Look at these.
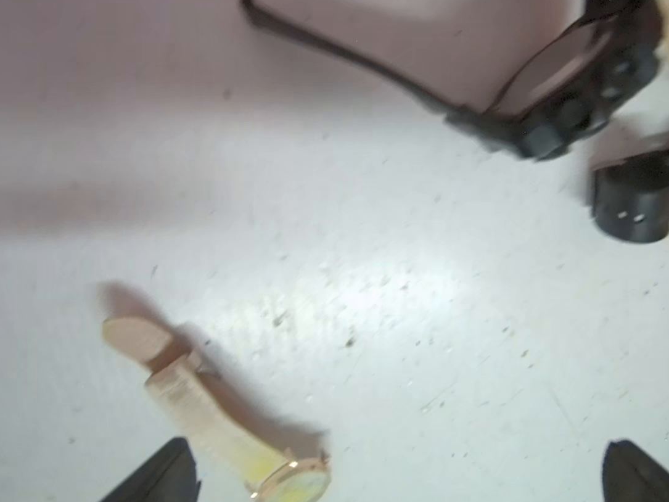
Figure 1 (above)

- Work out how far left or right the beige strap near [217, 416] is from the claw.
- left by 7 cm
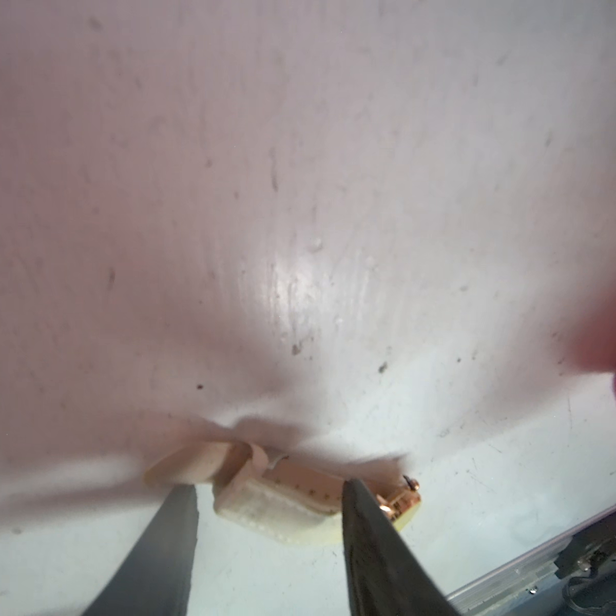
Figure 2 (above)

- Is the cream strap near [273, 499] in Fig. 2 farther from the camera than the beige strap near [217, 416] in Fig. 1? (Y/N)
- N
